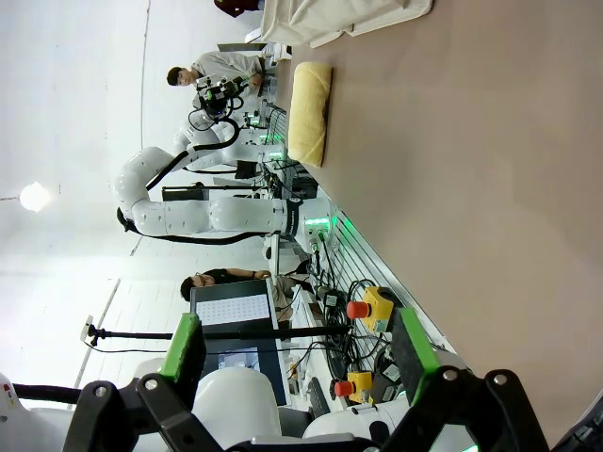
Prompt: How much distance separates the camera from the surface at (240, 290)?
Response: 1.48m

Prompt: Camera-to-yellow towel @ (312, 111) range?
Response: 0.67m

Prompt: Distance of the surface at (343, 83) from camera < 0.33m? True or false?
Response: False

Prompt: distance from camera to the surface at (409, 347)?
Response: 0.11m

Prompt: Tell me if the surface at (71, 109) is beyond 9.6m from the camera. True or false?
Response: False

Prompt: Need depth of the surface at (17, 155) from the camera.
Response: 4.41m

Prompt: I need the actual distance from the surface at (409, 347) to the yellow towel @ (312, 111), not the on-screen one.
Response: 0.63m

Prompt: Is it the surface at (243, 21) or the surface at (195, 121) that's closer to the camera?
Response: The surface at (195, 121)

